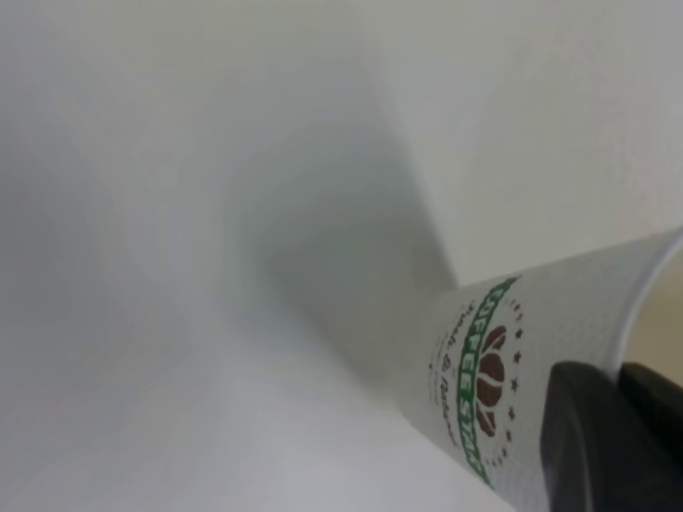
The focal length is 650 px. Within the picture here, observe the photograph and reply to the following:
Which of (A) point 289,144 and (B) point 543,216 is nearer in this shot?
(A) point 289,144

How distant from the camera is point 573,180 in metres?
0.310

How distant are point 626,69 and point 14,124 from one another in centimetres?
26.9

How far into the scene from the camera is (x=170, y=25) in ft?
0.765

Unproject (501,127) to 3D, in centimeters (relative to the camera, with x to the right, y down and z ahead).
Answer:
(6.8, -6.1, 29.2)

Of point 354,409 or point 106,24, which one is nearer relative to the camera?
point 106,24

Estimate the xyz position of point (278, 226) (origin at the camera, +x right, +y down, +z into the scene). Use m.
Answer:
(-0.027, -0.014, 0.253)

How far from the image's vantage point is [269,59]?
0.247 m

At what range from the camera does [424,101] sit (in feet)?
0.905

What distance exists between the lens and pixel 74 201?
224 millimetres

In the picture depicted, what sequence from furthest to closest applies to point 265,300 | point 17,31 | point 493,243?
1. point 493,243
2. point 265,300
3. point 17,31

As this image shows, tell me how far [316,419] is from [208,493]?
49mm

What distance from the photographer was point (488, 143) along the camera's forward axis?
0.290 metres

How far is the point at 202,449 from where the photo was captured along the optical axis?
0.246 metres

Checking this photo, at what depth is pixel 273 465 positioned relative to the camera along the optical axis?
10.15 inches

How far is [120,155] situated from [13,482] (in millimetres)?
116

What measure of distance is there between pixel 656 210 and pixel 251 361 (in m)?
0.218

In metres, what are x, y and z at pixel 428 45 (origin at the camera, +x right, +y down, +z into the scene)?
(0.033, -0.091, 0.275)

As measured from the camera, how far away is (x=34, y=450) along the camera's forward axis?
22.3 cm

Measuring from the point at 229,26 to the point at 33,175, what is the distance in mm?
87

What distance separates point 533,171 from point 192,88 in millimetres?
156

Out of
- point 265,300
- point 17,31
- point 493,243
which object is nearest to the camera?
point 17,31

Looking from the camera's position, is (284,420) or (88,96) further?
(284,420)
